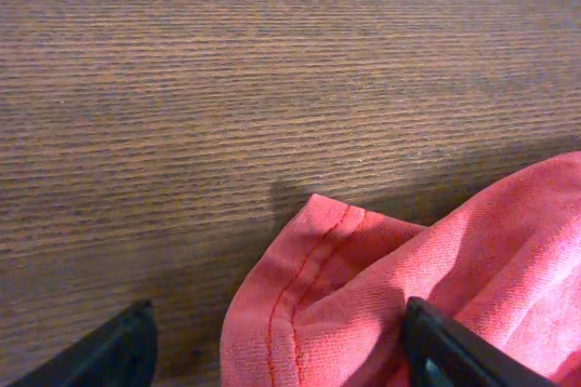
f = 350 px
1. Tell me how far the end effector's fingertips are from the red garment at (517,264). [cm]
~7.0 cm
